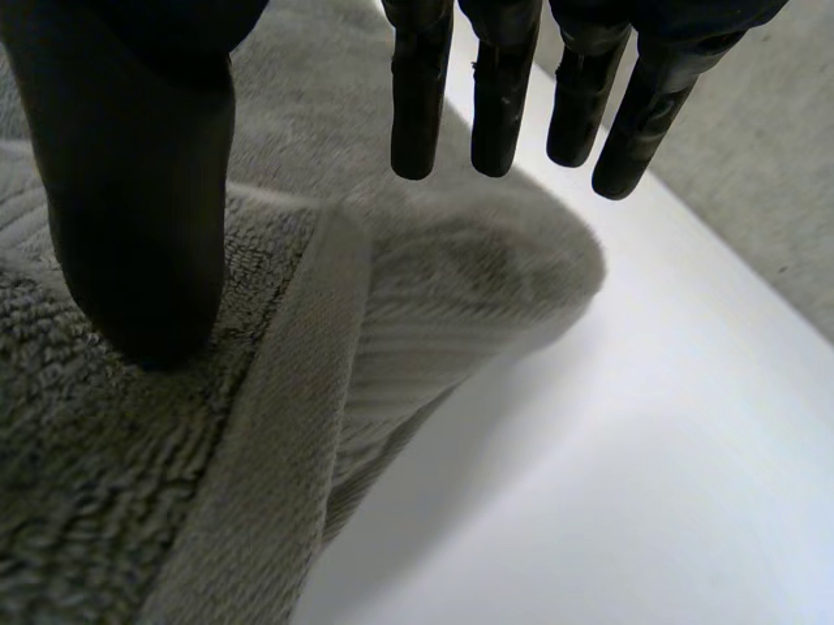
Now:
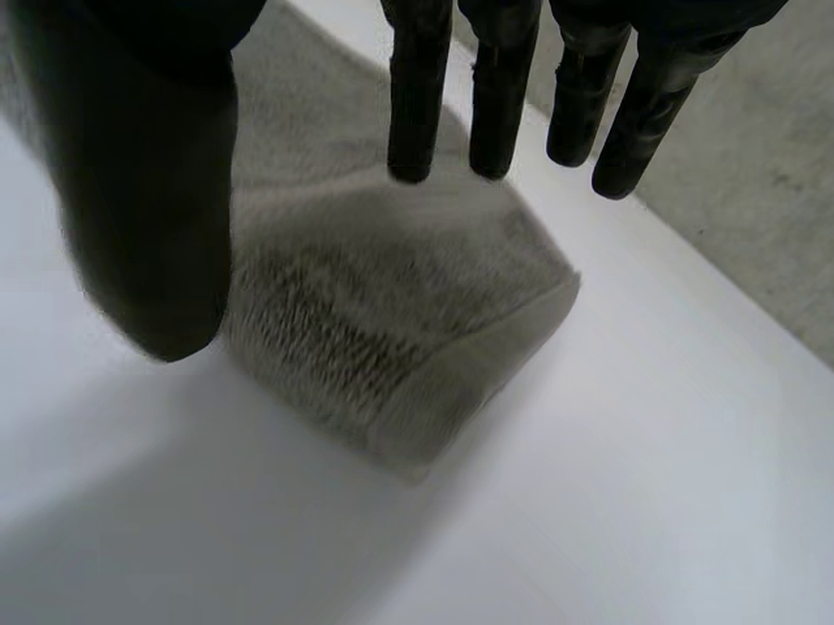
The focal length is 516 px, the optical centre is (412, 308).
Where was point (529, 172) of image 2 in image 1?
[562, 186]
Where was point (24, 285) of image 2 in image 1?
out of view
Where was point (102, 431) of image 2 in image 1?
out of view
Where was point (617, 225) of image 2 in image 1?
[670, 256]
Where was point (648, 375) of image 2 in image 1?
[686, 466]
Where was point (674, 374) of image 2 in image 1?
[724, 465]
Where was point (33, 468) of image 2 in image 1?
out of view
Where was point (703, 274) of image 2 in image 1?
[781, 323]
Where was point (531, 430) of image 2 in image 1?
[497, 547]
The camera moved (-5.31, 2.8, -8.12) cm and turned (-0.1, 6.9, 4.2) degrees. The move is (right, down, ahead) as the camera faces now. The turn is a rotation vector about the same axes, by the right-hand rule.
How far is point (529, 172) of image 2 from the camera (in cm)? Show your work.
Match in image 1: (562, 186)
Lens distortion: small
With the camera's turn undone = (562, 186) rotated by (0.1, -6.9, -4.2) degrees = (488, 180)
Disparity in x = 488 − 529 = -41 px
Pixels from centre = 488 − 412 = 76 px
Depth = (focal length × move right − pixels from centre × move ahead) / disparity = (516 × (-5.31) − 76 × (-8.12)) / (-41) = (-2739.96 − (-617.12)) / (-41) = -2122.84 / (-41) = 51.8 cm
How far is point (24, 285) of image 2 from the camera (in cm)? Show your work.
Match in image 1: out of view, so can't triangulate
Depth ≈ 21.6 cm
